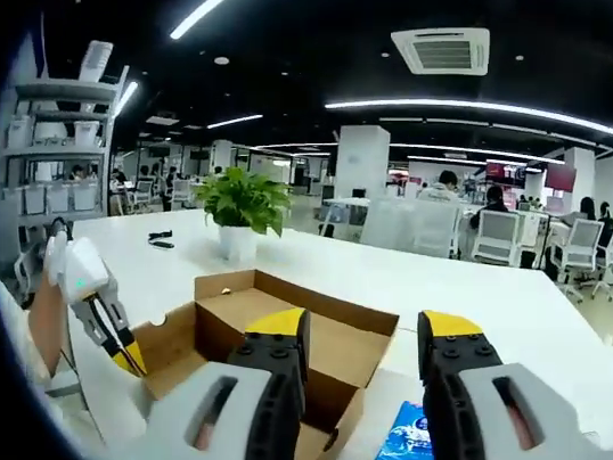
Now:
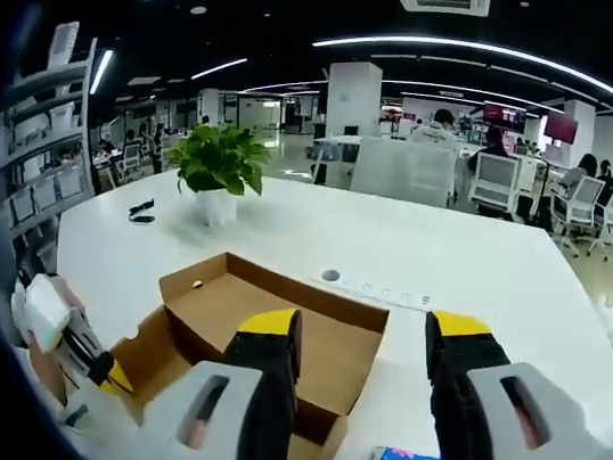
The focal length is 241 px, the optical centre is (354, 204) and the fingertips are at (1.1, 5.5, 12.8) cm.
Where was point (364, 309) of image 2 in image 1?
[375, 314]
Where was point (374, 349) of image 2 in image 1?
[383, 347]
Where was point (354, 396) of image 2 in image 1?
[369, 375]
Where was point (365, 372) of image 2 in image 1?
[376, 360]
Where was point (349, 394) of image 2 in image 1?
[364, 372]
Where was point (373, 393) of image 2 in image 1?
[382, 394]
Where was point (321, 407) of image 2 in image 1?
[340, 380]
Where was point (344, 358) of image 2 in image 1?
[358, 350]
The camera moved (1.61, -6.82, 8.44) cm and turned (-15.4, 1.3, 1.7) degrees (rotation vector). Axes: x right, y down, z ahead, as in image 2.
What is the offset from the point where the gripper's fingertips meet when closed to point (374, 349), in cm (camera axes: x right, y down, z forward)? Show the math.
Same point in image 1: (383, 347)
Lens distortion: noticeable, but triangulation still works here
With the camera's turn undone = (383, 347) rotated by (15.4, -1.3, -1.7) degrees = (377, 269)
Shift in y = 269 - 349 = -80 px
Pixels from centre = 269 - 204 = 65 px
Depth = (focal length · move down - pixels from centre · move ahead) / shift = (241 · (-6.82) - 65 · 8.44) / (-80) = (-1643.62 - 548.6) / (-80) = -2192.22 / (-80) = 27.4 cm
Right of the camera ≈ 2.5 cm
Down from the camera ≈ 19.0 cm
Offset = (right, down, depth) - fingertips = (2.5, 19.0, 27.4) - (1.1, 5.5, 12.8) = (1.4, 13.5, 14.6) cm
If I closed now, would that point be between the fingertips? no
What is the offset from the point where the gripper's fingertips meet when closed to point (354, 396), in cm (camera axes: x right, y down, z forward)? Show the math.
Same point in image 1: (369, 375)
Lens distortion: too large to triangulate
Depth by eye ≈ 18.9 cm
Right of the camera ≈ 0.0 cm
Down from the camera ≈ 19.8 cm
Offset = (right, down, depth) - fingertips = (0.0, 19.8, 18.9) - (1.1, 5.5, 12.8) = (-1.1, 14.3, 6.1) cm
If I closed now, would that point be between the fingertips? no
